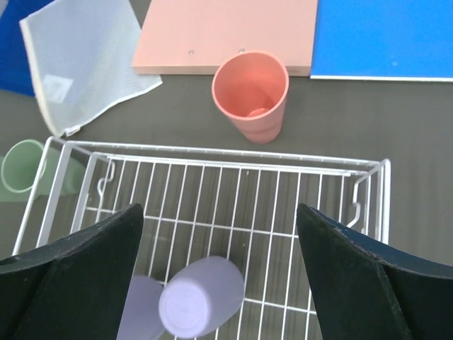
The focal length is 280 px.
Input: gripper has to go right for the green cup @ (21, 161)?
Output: nope
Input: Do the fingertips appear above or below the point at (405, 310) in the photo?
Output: Above.
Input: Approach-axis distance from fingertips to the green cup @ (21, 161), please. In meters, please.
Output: About 0.20 m.
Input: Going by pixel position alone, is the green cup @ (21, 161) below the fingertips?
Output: Nope.
